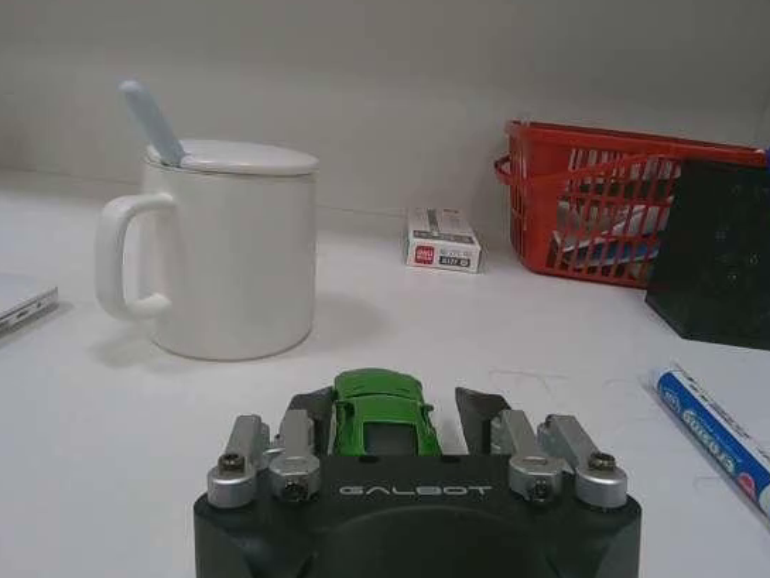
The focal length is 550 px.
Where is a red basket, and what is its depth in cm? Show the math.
Location: (589, 207)
Endpoints: (613, 285), (632, 133)
Span in pixels = sqrt((632 - 613)**2 + (285 - 133)**2) = 153 px
Actual span ~ 12.0 cm
Distance from the camera = focal length * actual span / span in pixels = 550 * 12.0 / 153 = 43.1 cm
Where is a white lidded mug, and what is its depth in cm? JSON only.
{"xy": [223, 249], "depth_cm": 24.7}
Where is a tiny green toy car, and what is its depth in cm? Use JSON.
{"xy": [382, 413], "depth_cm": 19.4}
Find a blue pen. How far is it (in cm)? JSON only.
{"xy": [738, 462], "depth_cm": 20.5}
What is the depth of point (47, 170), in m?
0.651
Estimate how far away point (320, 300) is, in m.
0.353
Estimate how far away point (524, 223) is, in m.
0.459
